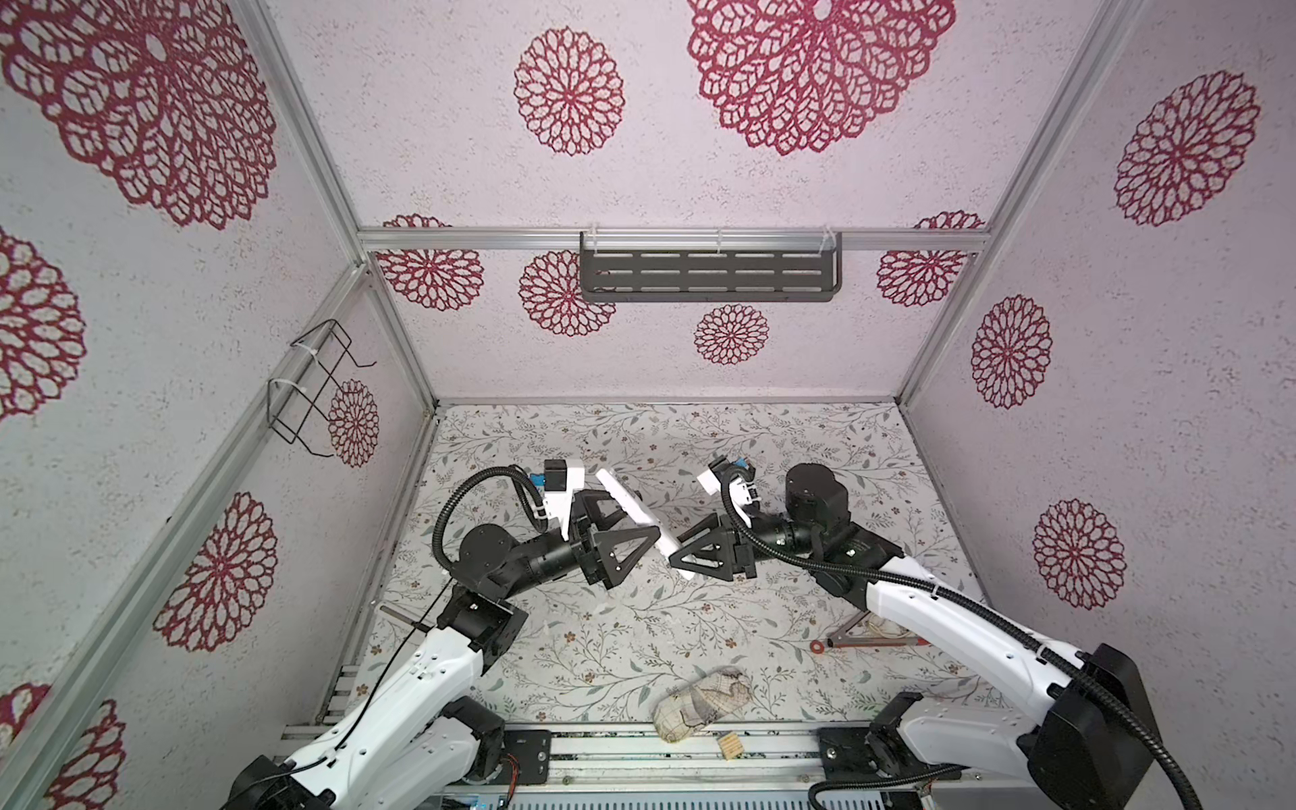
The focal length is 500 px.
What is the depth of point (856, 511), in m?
1.04
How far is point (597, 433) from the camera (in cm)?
117.6
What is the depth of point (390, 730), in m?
0.46
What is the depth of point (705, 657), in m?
0.85
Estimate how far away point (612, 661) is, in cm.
84.9
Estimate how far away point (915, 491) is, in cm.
107.0
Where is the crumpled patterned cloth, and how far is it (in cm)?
(714, 694), 77.8 cm
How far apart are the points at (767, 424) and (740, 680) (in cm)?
60.0
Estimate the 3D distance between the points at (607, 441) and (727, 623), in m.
0.48
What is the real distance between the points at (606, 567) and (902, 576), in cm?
31.6
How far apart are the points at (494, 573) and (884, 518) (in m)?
0.81
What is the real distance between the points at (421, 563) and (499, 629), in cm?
48.0
